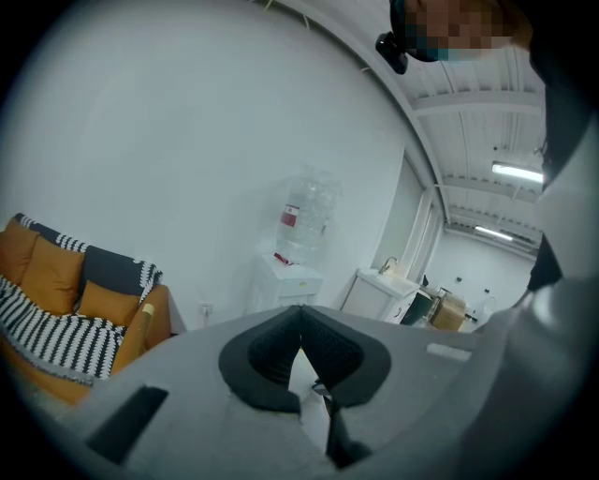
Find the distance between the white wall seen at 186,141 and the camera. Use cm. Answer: 51.1cm
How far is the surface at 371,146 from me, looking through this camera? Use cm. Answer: 108.6cm
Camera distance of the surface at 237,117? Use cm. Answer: 58.8cm
